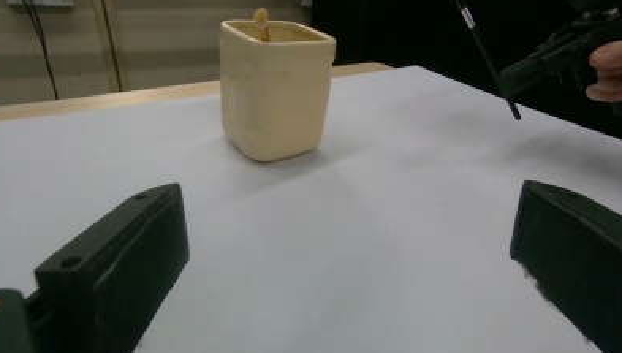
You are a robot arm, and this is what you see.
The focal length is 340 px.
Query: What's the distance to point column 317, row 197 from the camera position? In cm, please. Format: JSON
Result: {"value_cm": 28.6}
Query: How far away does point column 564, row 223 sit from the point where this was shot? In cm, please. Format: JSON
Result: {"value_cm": 6.8}
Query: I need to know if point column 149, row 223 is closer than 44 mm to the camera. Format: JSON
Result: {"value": false}
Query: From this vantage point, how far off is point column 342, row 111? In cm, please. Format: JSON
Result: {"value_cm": 44.6}
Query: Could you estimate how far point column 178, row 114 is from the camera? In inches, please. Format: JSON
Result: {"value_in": 15.0}
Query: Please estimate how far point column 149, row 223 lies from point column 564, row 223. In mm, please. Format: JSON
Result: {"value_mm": 84}
